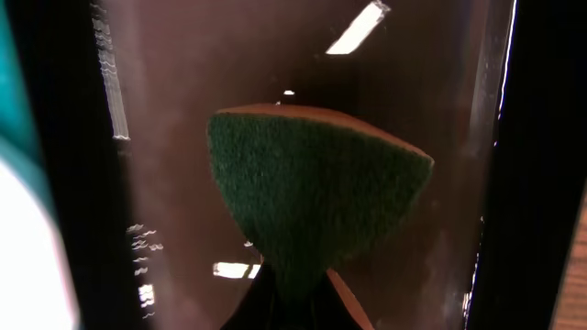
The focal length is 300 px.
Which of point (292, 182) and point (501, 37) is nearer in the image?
point (292, 182)

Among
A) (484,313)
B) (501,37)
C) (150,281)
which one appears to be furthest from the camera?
(150,281)

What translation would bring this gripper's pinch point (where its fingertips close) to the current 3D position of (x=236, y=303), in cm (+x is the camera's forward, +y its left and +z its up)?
(6.8, 3.0, -4.2)

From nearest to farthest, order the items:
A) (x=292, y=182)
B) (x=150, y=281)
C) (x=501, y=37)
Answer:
(x=292, y=182) → (x=501, y=37) → (x=150, y=281)

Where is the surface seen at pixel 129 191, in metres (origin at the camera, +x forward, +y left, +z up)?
(0.151, 0.082, -0.014)

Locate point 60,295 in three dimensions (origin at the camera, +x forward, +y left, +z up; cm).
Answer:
(16.7, 13.1, -7.5)

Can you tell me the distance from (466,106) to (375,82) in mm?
39

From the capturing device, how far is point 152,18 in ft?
0.42

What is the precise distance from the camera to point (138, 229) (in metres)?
0.16

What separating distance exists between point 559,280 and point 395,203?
7.4cm

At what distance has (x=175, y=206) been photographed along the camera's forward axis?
151 mm

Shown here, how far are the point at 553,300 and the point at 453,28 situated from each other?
0.346 feet

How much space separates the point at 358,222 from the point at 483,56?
0.10m

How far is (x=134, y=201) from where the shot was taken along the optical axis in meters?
0.15

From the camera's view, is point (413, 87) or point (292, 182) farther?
point (413, 87)

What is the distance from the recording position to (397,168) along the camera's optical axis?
0.08m

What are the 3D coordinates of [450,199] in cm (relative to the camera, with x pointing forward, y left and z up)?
(13.5, -7.3, -1.6)

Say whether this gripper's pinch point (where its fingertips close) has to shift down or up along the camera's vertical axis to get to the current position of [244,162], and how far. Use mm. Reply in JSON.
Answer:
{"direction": "up", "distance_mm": 35}

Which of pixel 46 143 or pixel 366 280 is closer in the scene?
pixel 46 143

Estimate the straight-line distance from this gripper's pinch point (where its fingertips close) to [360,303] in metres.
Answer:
0.08

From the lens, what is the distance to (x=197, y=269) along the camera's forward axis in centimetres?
15.9

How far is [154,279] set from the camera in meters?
0.16

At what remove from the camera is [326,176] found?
0.07 m

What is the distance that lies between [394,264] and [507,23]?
11.4 cm

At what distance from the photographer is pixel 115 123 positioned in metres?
0.14

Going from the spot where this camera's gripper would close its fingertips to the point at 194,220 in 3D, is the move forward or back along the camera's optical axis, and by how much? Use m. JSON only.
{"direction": "forward", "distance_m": 0.057}

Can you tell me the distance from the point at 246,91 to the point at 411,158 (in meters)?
0.08
